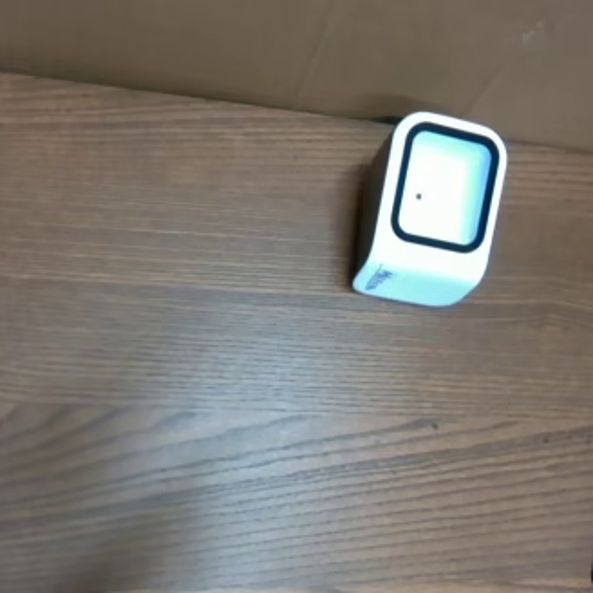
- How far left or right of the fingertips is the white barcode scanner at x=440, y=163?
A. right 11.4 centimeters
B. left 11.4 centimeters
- A
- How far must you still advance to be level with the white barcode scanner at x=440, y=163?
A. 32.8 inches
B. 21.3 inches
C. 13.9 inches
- C
